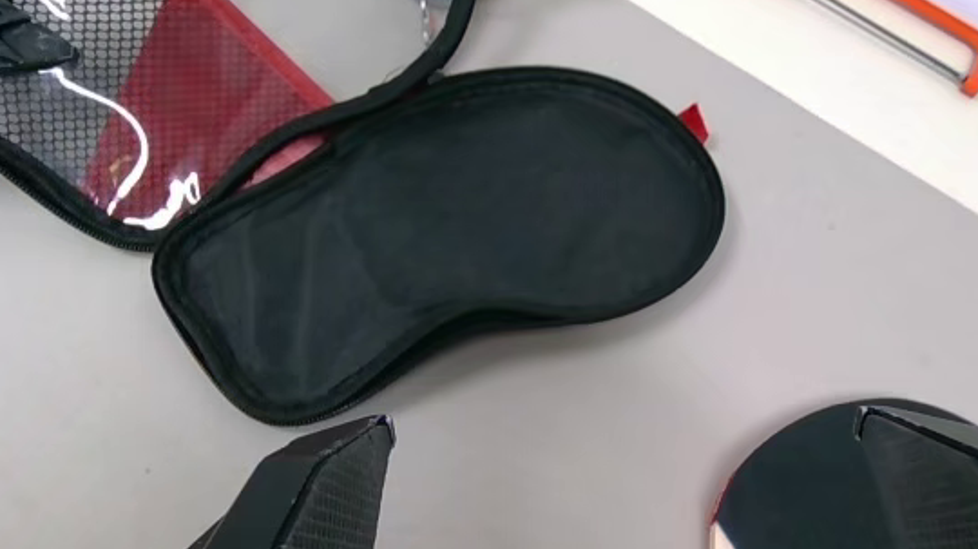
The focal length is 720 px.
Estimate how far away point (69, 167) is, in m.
0.309
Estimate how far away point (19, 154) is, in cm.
30.4
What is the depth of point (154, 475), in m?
0.254
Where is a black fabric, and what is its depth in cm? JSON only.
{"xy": [533, 194], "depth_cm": 35.8}
